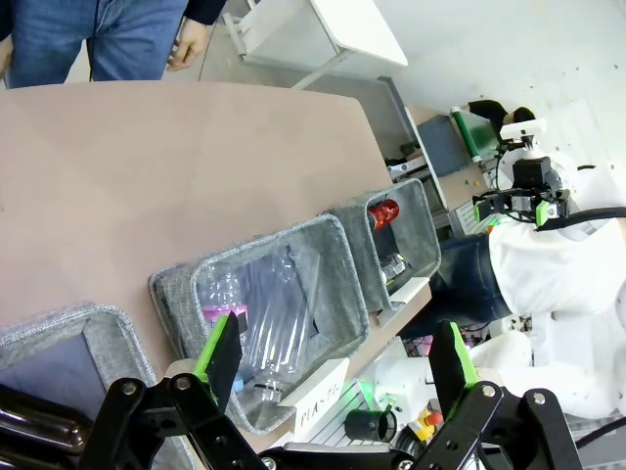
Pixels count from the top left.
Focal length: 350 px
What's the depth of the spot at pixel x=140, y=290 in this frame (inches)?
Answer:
16.1 inches
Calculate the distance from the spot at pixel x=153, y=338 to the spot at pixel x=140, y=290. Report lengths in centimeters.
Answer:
6.2 centimeters
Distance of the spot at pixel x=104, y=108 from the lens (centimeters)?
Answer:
40.8 centimeters
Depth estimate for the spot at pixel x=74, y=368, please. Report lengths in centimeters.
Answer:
32.0 centimeters
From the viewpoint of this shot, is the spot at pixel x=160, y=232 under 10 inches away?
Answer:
nope
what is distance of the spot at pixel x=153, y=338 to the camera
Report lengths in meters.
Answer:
0.404 meters
